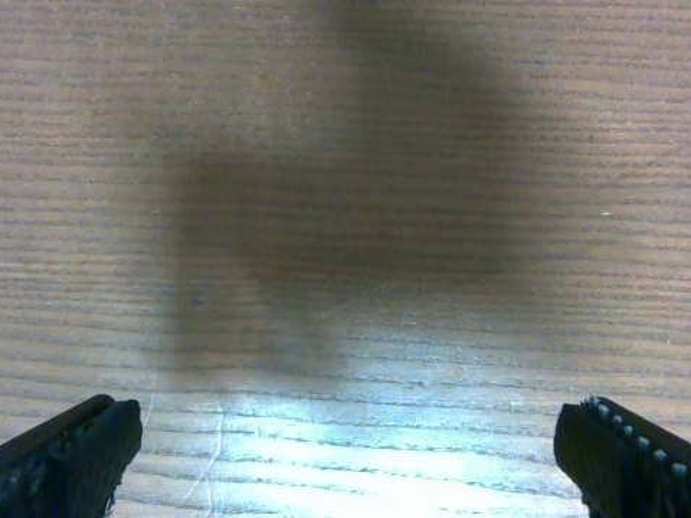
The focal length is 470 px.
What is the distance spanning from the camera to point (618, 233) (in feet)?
0.490

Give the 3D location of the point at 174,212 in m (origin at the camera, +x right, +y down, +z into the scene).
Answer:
(-0.055, -0.015, 0.151)

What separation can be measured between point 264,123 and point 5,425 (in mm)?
130

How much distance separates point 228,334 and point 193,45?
3.70 inches

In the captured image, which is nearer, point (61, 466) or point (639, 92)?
point (61, 466)

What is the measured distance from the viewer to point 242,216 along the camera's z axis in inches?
5.93

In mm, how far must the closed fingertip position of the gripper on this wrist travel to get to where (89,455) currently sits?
47

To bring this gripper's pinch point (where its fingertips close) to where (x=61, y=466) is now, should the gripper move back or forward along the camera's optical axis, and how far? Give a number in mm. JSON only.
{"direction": "back", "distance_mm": 21}

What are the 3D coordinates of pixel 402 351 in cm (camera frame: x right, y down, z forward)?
(1.8, 3.0, 15.1)

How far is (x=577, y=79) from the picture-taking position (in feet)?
0.489

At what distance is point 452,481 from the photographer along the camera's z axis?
15.1 centimetres

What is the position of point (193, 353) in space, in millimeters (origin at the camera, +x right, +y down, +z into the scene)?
(-49, 30, 151)

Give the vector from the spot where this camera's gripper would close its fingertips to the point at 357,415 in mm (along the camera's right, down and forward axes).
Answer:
(4, 17, 56)

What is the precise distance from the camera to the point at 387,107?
0.150m

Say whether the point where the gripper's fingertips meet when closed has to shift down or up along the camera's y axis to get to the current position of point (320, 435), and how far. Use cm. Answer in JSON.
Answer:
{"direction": "down", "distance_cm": 2.3}

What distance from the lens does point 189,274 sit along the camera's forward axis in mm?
151

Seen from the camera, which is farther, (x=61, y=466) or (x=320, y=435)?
(x=320, y=435)

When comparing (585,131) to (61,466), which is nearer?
(61,466)

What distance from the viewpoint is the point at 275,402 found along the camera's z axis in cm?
15.1

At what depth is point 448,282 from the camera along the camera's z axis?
15.0 centimetres

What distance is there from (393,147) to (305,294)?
0.055 metres

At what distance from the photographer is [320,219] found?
15.0 cm

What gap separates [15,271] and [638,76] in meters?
0.212

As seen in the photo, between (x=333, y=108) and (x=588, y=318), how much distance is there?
0.107m

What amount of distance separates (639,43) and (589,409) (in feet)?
0.410
